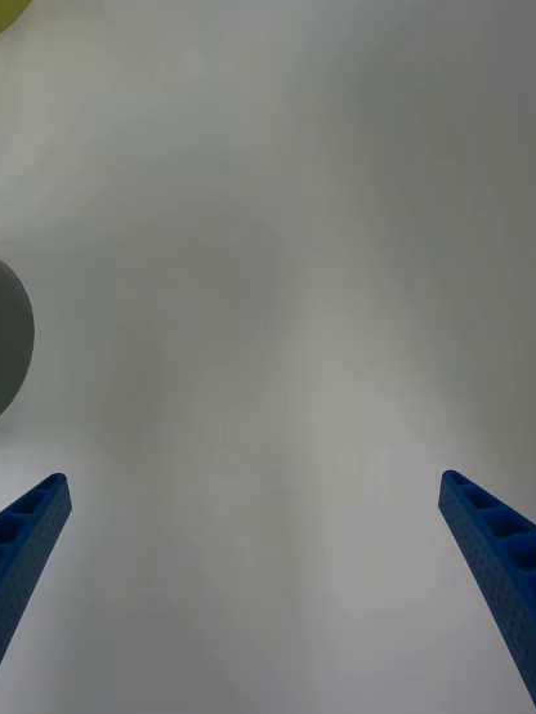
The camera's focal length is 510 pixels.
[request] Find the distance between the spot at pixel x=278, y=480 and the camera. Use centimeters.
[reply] ~33.8 cm
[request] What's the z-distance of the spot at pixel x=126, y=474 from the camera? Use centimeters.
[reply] ~35.4 cm
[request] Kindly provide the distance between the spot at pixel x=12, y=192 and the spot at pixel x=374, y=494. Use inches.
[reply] ~14.0 in
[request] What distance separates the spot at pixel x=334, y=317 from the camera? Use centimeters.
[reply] ~34.9 cm
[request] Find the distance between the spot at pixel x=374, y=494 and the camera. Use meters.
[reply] ~0.330 m
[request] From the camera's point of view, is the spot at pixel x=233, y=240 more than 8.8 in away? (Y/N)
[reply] Y
